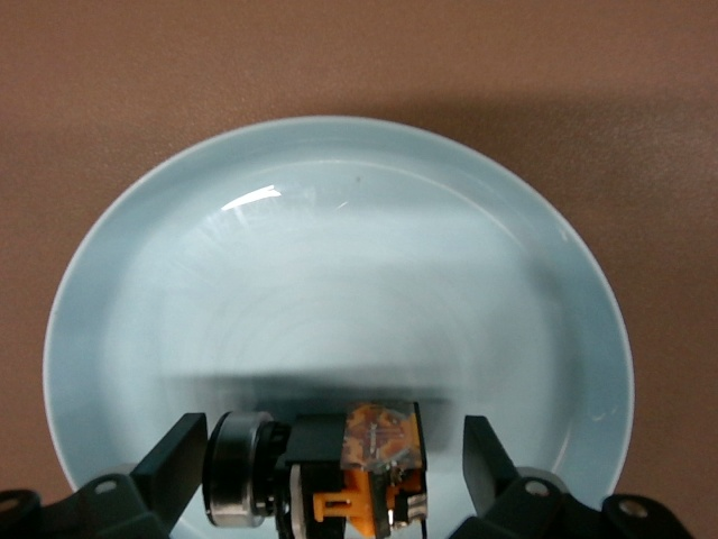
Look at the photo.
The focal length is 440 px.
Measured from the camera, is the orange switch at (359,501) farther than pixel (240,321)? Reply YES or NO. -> NO
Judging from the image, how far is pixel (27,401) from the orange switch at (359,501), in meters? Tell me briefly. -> The distance is about 0.136m.
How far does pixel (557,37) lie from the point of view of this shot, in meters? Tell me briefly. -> Somewhere near 0.127m.
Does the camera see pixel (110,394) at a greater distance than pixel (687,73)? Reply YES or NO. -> YES
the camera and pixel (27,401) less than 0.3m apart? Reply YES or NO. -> YES
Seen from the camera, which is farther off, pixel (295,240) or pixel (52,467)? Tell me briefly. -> Pixel (52,467).
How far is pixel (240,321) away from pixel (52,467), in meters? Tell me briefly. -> My estimate is 0.104m.
